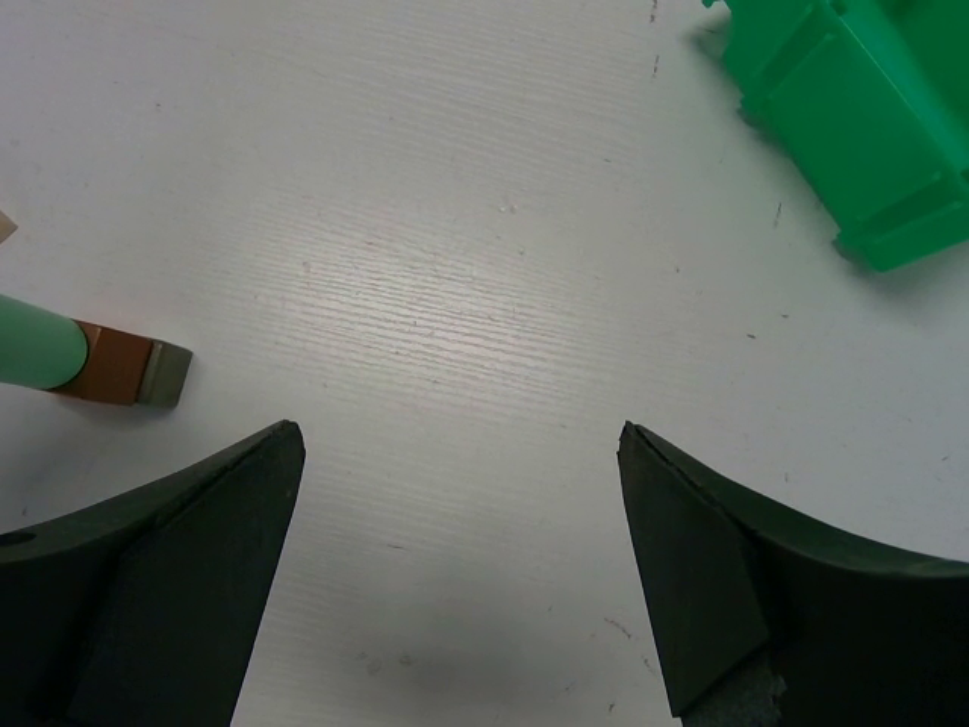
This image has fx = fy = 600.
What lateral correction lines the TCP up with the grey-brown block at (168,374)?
Probably 13.8 cm to the left.
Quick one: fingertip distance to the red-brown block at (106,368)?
17.1 cm from the fingertips.
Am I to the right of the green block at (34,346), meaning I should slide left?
yes
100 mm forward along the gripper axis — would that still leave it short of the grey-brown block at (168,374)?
no
